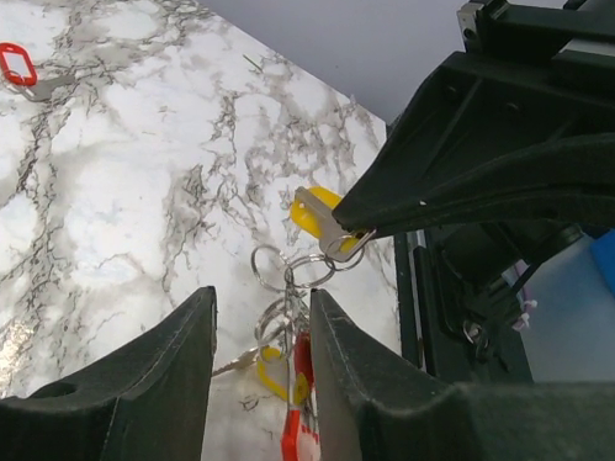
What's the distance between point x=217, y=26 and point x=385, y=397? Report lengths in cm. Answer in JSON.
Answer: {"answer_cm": 59.8}
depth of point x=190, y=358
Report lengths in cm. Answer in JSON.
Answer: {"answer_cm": 10.3}
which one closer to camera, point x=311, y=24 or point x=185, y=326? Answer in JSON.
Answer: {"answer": "point x=185, y=326"}
